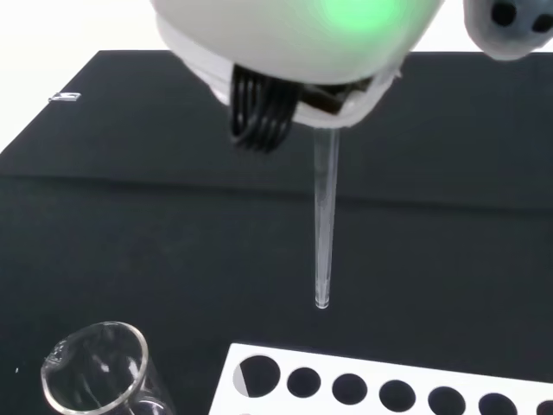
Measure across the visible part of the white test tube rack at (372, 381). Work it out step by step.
True span ≈ 18.6 cm
Edges: (219, 379), (516, 379)
Span in pixels = 516 − 219 = 297 px
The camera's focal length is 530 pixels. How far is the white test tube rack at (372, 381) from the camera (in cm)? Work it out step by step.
Distance from the camera = focal length × true span ÷ span in pixels = 530 × 18.6 ÷ 297 = 33.2 cm
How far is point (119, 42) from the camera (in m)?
0.933
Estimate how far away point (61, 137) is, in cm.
73.1
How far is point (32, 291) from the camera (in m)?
0.527
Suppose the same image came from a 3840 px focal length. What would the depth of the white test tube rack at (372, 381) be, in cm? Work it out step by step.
Distance from the camera = focal length × true span ÷ span in pixels = 3840 × 18.6 ÷ 297 = 240.5 cm
